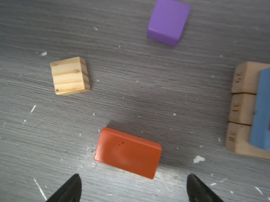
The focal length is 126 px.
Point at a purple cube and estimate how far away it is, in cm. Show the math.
Location: (168, 21)
Opposite edges: (151, 15), (184, 26)
Apparent size = √((184 - 151)² + (26 - 15)²) = 35 px
Real size ≈ 3.0 cm
Distance = focal length · real size / apparent size = 126 · 3.0 / 35 = 10.8 cm
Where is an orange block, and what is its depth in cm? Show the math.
Location: (128, 152)
Opposite edges: (97, 143), (158, 162)
Apparent size = √((158 - 97)² + (162 - 143)²) = 64 px
Real size ≈ 6.0 cm
Distance = focal length · real size / apparent size = 126 · 6.0 / 64 = 11.8 cm
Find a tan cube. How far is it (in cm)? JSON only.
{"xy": [70, 75], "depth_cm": 12.0}
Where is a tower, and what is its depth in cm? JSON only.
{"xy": [264, 121], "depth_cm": 9.8}
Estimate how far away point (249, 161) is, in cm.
12.5
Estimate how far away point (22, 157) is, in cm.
14.5
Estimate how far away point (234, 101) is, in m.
0.12
